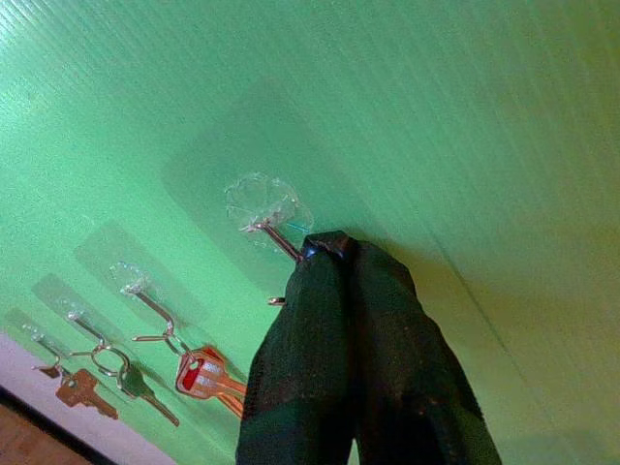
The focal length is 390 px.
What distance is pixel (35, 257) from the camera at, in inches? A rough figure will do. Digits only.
7
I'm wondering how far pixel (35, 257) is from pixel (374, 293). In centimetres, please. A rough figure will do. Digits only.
18
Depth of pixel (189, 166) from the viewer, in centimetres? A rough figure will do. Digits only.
10
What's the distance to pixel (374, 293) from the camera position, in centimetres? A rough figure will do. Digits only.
8
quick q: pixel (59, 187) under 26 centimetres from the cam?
Yes.
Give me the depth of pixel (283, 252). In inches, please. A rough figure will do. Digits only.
4
